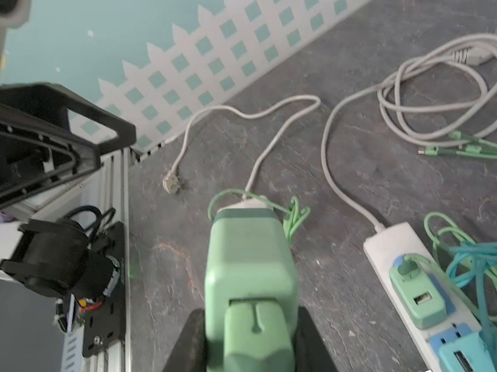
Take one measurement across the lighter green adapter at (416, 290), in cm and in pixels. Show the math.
True span ≈ 2.8 cm
Edge pixels: (400, 300), (432, 282)
Span in the image = √((432 - 400)² + (300 - 282)²) = 37 px
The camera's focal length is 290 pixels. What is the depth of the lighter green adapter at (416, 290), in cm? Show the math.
Depth = focal length × true span / span in the image = 290 × 2.8 / 37 = 21.9 cm
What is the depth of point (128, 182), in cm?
61.3
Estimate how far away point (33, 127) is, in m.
0.172
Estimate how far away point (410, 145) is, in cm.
37.5
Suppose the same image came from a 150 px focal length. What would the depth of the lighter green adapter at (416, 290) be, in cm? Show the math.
Depth = focal length × true span / span in the image = 150 × 2.8 / 37 = 11.4 cm
